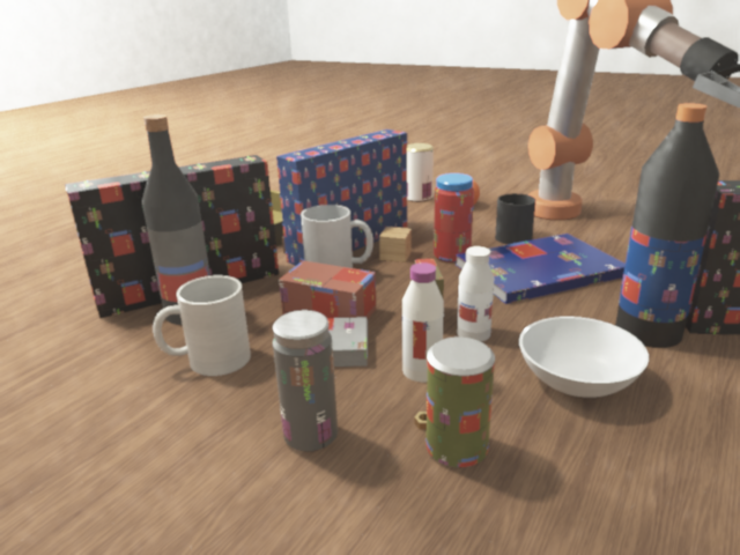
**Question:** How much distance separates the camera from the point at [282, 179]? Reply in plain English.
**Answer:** That's 102.9 centimetres.

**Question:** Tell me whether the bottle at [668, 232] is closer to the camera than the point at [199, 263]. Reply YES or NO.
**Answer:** YES.

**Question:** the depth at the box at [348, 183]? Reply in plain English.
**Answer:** It's about 108.3 centimetres away.

